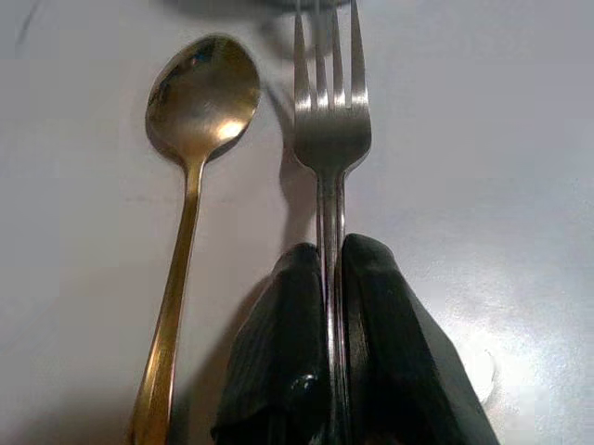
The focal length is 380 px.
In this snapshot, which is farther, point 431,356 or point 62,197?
point 62,197

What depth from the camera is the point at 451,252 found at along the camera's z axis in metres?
0.120

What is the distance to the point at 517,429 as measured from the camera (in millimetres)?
97

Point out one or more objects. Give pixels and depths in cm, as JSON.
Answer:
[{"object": "fork", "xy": [330, 120], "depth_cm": 12.2}, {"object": "gold spoon", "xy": [190, 158], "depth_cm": 13.4}]

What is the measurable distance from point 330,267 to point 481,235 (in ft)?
0.197

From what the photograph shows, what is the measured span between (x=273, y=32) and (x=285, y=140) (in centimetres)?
6.0

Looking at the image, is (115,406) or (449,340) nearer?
(449,340)

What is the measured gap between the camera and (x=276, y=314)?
0.222ft

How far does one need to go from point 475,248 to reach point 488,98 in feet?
0.210

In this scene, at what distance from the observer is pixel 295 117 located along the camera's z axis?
0.403 ft

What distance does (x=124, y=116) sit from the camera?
153 mm

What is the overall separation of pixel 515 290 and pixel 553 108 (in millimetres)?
77

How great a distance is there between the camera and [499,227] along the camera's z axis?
12.3 cm

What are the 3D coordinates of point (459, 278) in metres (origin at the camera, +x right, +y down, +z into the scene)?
(0.050, 0.017, 0.117)

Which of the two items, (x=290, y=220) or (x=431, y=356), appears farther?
(x=290, y=220)

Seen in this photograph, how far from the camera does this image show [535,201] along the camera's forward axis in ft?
0.415

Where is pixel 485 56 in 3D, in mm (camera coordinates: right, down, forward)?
(79, -71, 157)

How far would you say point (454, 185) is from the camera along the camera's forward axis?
13.0 cm
